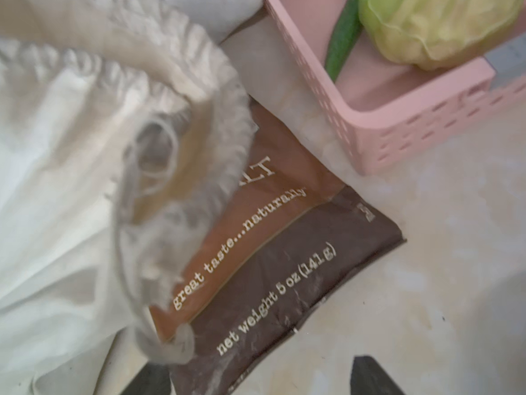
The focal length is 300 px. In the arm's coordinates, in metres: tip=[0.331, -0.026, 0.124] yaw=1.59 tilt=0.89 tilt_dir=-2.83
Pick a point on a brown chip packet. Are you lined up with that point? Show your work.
Brown chip packet: pixel (297, 233)
Where the gripper would land, going straight down: (317, 343)
Gap right in the picture ≈ -0.004 m
Gap up in the picture ≈ 0.057 m
Picture right, in the arm's axes = (cos(yaw), sin(yaw)) = (cos(1.59), sin(1.59)) = (-0.019, 1.000)
Picture up, in the arm's axes = (-sin(yaw), cos(yaw)) = (-1.000, -0.019)
Move = gap right * picture right + gap up * picture up = -0.004 * (-0.019, 1.000) + 0.057 * (-1.000, -0.019) = (-0.057, -0.005) m
Target = tip + move = (0.331, -0.026) + (-0.057, -0.005) = (0.274, -0.031) m
Length of the move = sqrt((-0.057)^2 + (-0.005)^2) = 0.057 m
Lined up (within 0.02 m)? 0.057 >= 0.02, so no
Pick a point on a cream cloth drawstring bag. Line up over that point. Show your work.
Cream cloth drawstring bag: pixel (52, 108)
Where the gripper would land, going straight down: (317, 343)
Gap right in the picture ≈ -0.043 m
Gap up in the picture ≈ 0.061 m
Picture right, in the arm's axes = (cos(yaw), sin(yaw)) = (cos(1.59), sin(1.59)) = (-0.019, 1.000)
Picture up, in the arm's axes = (-sin(yaw), cos(yaw)) = (-1.000, -0.019)
Move = gap right * picture right + gap up * picture up = -0.043 * (-0.019, 1.000) + 0.061 * (-1.000, -0.019) = (-0.060, -0.044) m
Target = tip + move = (0.331, -0.026) + (-0.060, -0.044) = (0.271, -0.070) m
Length of the move = sqrt((-0.060)^2 + (-0.044)^2) = 0.074 m
Lined up before the move (within 0.02 m)? 0.074 >= 0.02, so no
